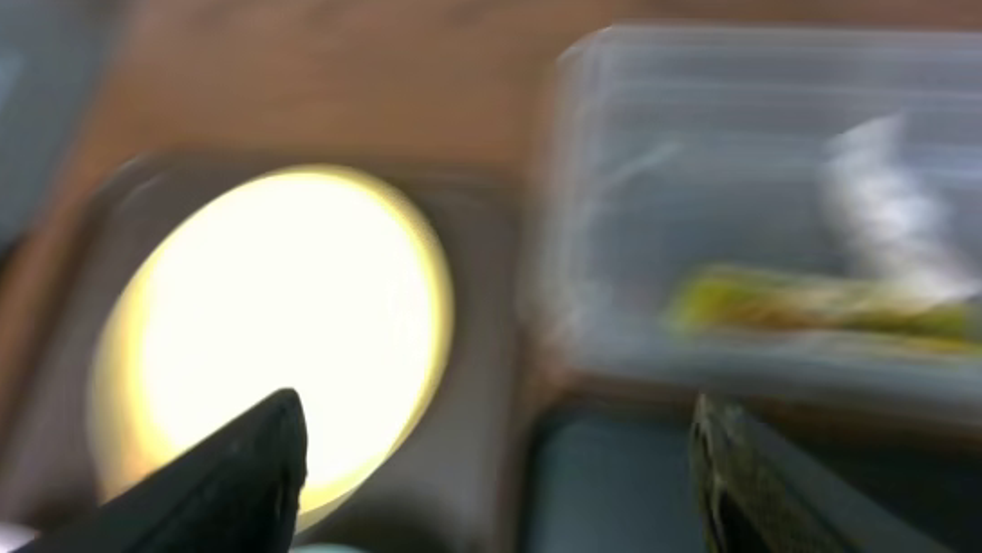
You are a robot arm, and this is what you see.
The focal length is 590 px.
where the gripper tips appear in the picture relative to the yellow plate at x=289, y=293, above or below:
below
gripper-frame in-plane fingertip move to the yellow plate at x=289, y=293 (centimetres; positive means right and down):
(-11.8, 10.6)
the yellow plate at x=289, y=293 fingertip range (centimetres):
27.1
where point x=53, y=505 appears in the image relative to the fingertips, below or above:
below
